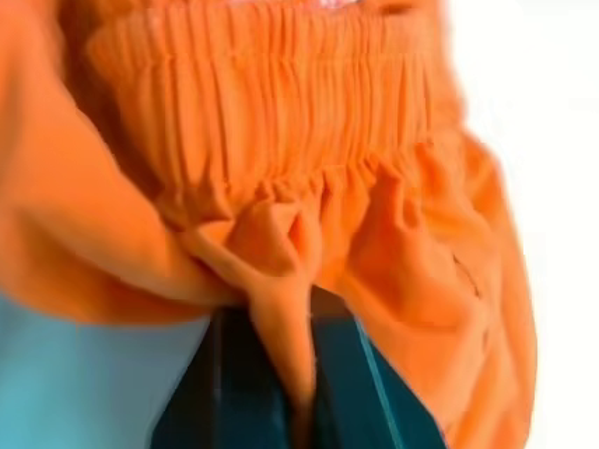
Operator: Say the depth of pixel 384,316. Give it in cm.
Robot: 10.3 centimetres or so.
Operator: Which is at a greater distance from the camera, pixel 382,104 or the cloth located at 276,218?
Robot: Pixel 382,104 sits farther back.
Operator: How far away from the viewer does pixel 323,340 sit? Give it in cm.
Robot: Roughly 6.7 centimetres from the viewpoint.
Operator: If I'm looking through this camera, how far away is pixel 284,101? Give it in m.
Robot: Estimated at 0.089 metres.
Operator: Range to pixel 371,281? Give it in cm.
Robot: Looks like 10.4 centimetres.
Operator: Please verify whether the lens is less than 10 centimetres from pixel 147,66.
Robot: yes
